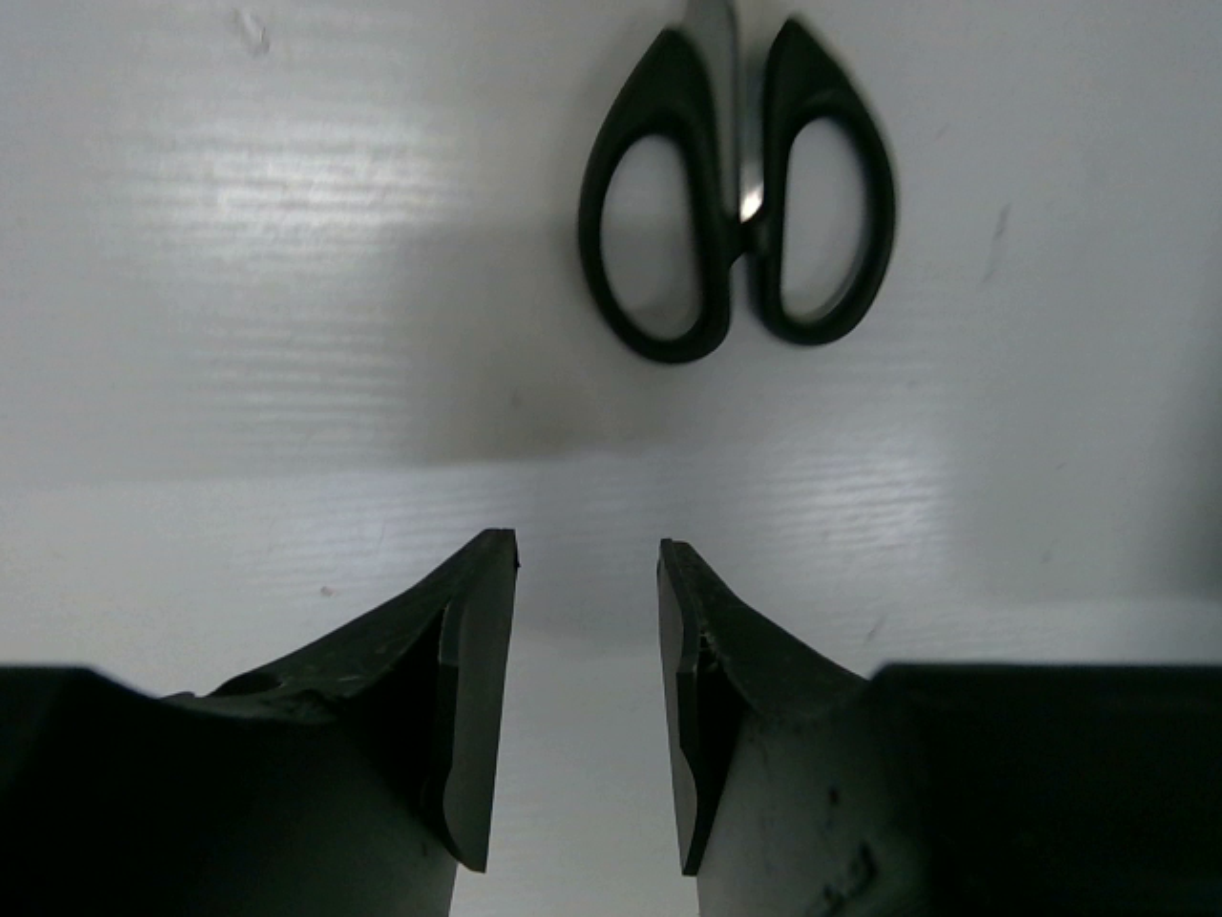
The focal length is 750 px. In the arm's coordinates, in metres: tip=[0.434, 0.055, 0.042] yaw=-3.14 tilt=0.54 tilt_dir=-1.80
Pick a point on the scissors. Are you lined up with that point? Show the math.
Scissors: at (736, 113)
Where the gripper would land: (570, 496)
Gap right in the image ≈ 0.032 m
Gap up in the image ≈ 0.081 m
Image right, in the arm's axes = (cos(yaw), sin(yaw)) = (cos(-3.14), sin(-3.14)) = (-1.000, -0.002)
Image up, in the arm's axes = (-sin(yaw), cos(yaw)) = (0.002, -1.000)
Move = gap right × image right + gap up × image up = 0.032 × (-1.000, -0.002) + 0.081 × (0.002, -1.000) = (-0.032, -0.081) m
New position = tip + move = (0.434, 0.055) + (-0.032, -0.081) = (0.402, -0.026) m
Length of the move = √((-0.032)² + (-0.081)²) = 0.087 m
Lined up (within 0.02 m)? 0.087 ≥ 0.02, so no
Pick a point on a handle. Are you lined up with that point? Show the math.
Handle: at (663, 104)
Where the gripper would land: (570, 496)
Gap right in the image ≈ 0.018 m
Gap up in the image ≈ 0.083 m
Image right, in the arm's axes = (cos(yaw), sin(yaw)) = (cos(-3.14), sin(-3.14)) = (-1.000, -0.002)
Image up, in the arm's axes = (-sin(yaw), cos(yaw)) = (0.002, -1.000)
Move = gap right × image right + gap up × image up = 0.018 × (-1.000, -0.002) + 0.083 × (0.002, -1.000) = (-0.018, -0.083) m
New position = tip + move = (0.434, 0.055) + (-0.018, -0.083) = (0.416, -0.028) m
Length of the move = √((-0.018)² + (-0.083)²) = 0.085 m
Lined up (within 0.02 m)? 0.085 ≥ 0.02, so no
